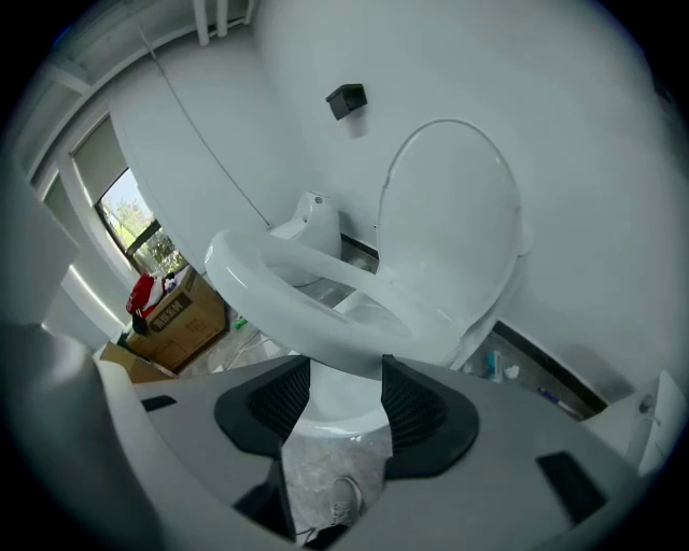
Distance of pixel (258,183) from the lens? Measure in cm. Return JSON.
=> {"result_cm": 136.6}
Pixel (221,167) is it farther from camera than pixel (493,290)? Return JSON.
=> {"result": true}
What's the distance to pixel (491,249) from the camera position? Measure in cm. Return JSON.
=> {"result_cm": 20.4}
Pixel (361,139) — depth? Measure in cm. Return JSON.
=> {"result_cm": 68.8}
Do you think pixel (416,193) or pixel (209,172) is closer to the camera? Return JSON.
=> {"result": "pixel (416,193)"}
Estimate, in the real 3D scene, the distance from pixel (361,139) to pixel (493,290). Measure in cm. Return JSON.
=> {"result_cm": 89.1}
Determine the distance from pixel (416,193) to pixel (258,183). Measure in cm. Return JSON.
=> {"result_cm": 163.1}
